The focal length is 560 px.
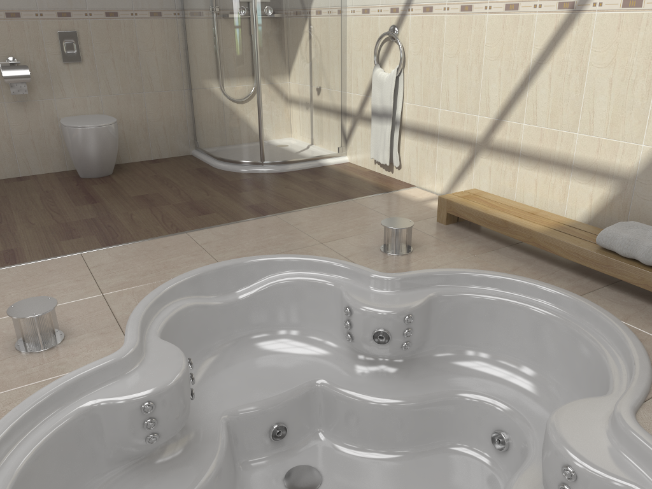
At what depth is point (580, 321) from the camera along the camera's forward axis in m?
2.07

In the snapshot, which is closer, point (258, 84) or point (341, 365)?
point (341, 365)

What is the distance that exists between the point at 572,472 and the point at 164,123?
3.73 m

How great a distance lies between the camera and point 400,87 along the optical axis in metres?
3.50

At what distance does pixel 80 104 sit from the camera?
3.96m

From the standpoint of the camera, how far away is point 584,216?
2.59 m

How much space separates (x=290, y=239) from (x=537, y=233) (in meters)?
1.13

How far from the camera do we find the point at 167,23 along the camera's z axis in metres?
4.09

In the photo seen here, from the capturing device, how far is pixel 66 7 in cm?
373

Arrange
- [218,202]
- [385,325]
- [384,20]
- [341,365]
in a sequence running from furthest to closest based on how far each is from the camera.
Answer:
[384,20] > [218,202] > [341,365] > [385,325]

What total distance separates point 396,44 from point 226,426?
2.48m

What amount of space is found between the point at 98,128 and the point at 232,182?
0.90 metres

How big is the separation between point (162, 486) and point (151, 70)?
3.19m

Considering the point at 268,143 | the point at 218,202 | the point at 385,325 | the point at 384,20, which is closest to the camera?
the point at 385,325

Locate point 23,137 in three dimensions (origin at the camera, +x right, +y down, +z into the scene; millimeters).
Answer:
(-2057, -729, 3837)

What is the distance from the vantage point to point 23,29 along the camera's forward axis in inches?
144

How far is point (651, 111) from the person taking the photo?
7.34 feet

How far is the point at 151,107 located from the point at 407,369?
293cm

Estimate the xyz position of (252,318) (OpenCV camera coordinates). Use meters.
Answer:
(-0.33, 0.33, 2.50)

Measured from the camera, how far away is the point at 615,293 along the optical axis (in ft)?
7.13

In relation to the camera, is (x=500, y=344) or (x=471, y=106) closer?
(x=500, y=344)

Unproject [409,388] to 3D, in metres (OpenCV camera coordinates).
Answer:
(0.34, 0.58, 2.27)

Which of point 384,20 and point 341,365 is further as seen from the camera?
point 384,20
